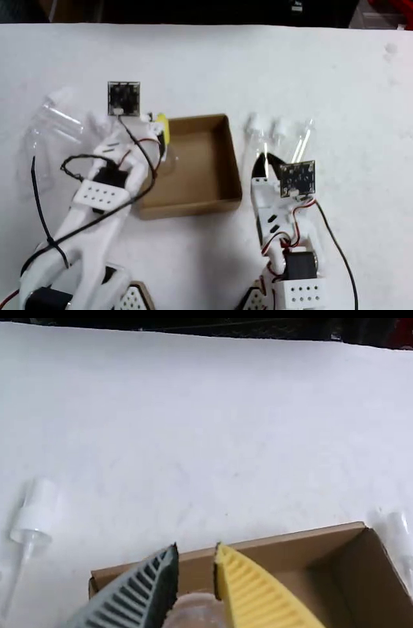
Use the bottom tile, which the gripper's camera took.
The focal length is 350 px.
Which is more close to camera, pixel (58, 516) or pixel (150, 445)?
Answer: pixel (58, 516)
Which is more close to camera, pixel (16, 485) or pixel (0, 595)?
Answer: pixel (0, 595)
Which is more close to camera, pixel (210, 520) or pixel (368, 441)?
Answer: pixel (210, 520)
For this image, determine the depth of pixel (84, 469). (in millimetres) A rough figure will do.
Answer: 295
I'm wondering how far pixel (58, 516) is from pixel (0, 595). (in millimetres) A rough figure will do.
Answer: 63
